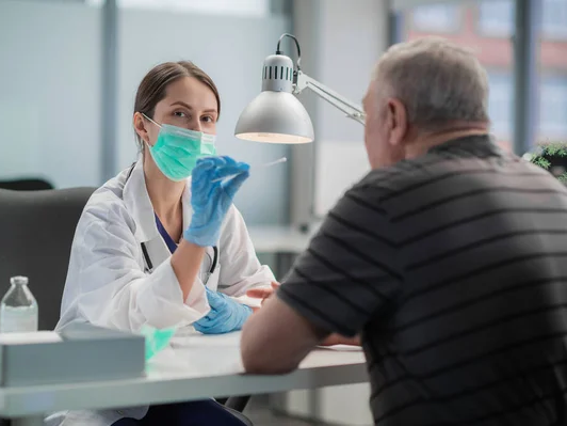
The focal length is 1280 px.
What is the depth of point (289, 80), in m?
2.682
